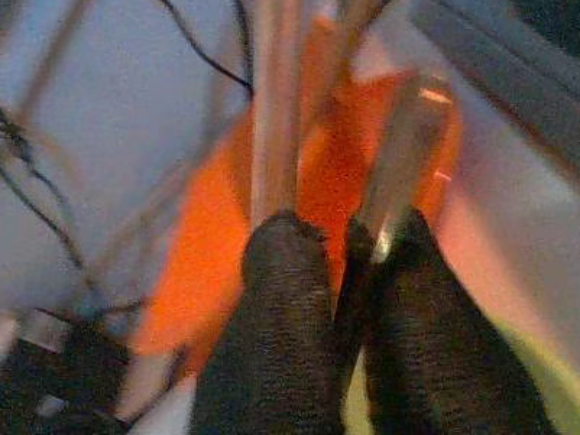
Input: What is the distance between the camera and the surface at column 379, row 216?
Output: It's roughly 82 millimetres from the lens.
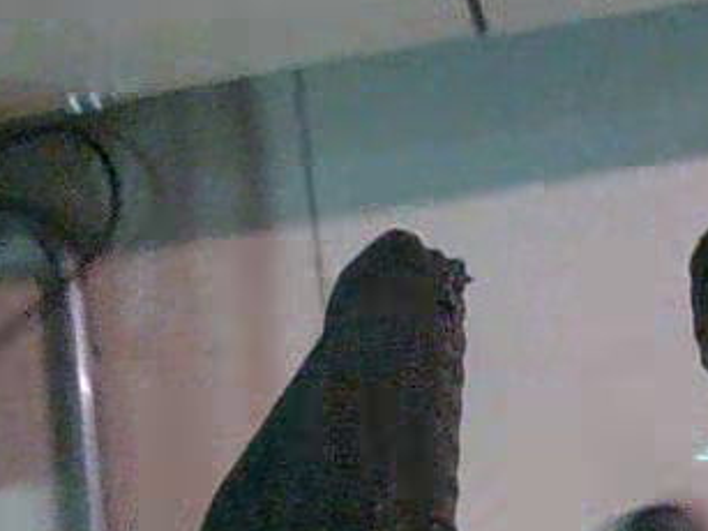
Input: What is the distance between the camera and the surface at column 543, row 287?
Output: It's roughly 639 millimetres from the lens.
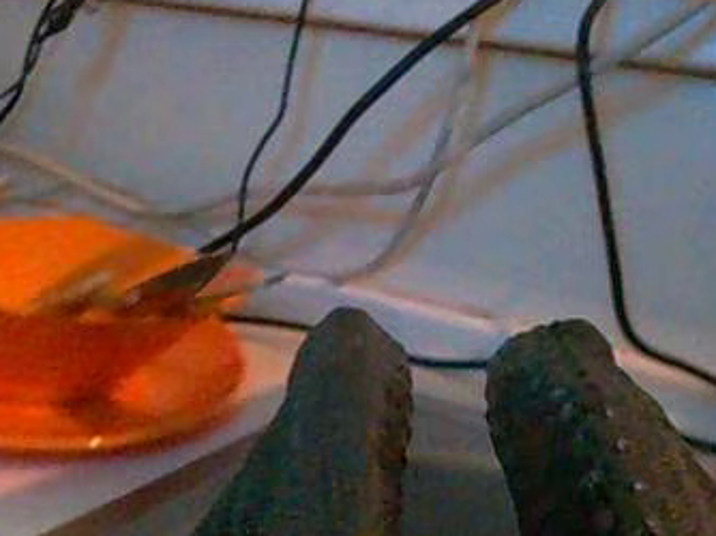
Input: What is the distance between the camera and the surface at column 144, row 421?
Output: It's roughly 373 millimetres from the lens.
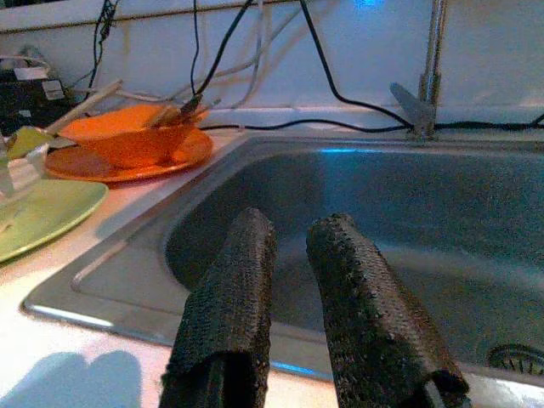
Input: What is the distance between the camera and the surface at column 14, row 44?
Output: It's roughly 719 millimetres from the lens.
